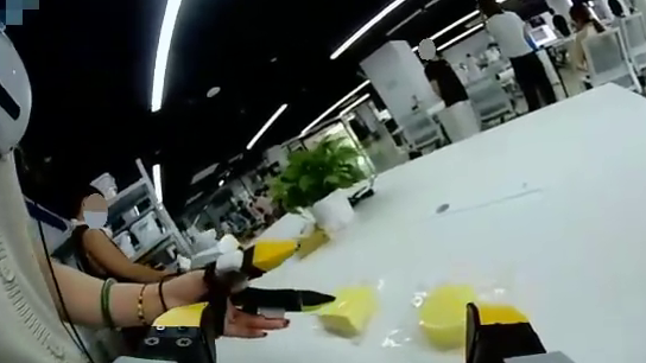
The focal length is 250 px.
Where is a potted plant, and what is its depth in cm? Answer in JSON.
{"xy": [316, 174], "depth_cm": 86.1}
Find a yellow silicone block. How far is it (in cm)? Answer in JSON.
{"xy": [347, 314], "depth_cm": 35.4}
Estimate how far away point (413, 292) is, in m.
0.37
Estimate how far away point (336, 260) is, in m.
0.67
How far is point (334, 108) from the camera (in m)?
5.33
